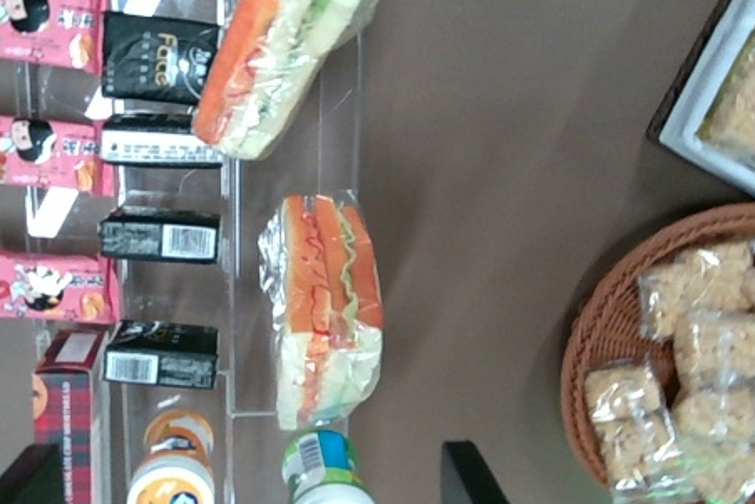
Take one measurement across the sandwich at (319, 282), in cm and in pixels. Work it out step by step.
Physical size ≈ 13.0 cm
Edges: (308, 194), (336, 413)
Size in the image = √((336 − 308)² + (413 − 194)²) = 221 px
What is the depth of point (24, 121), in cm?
45.3
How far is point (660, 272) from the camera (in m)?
0.543
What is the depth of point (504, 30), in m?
0.531
